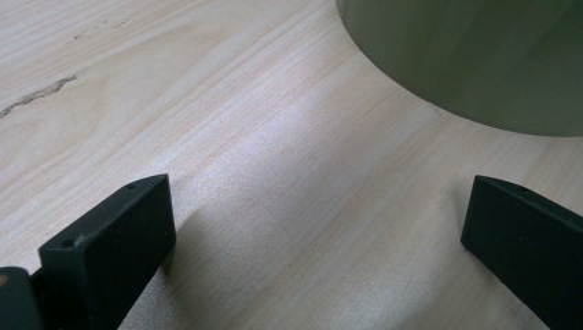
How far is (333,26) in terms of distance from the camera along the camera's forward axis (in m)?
0.14

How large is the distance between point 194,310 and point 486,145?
0.389 feet

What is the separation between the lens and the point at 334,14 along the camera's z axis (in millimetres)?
147

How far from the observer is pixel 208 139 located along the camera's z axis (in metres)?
0.11

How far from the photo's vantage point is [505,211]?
2.88 inches

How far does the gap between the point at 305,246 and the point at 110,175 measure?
7.5cm

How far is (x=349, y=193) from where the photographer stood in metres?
0.10

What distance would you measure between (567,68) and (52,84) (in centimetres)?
18.8

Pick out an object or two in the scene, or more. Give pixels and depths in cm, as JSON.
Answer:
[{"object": "green bin", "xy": [475, 55], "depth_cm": 9.7}]

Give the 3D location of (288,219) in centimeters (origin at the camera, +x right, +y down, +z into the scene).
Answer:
(-0.1, 1.9, 10.1)

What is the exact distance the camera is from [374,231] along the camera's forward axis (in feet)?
0.32

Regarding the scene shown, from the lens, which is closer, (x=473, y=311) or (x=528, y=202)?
(x=528, y=202)

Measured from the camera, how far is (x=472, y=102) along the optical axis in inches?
4.40

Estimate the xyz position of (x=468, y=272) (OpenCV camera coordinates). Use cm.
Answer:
(5.6, 3.4, 9.3)

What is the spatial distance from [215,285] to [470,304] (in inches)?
3.07

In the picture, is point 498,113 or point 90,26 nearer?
point 498,113

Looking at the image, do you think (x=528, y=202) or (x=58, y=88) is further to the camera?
(x=58, y=88)

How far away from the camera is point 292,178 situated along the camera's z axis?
0.11m
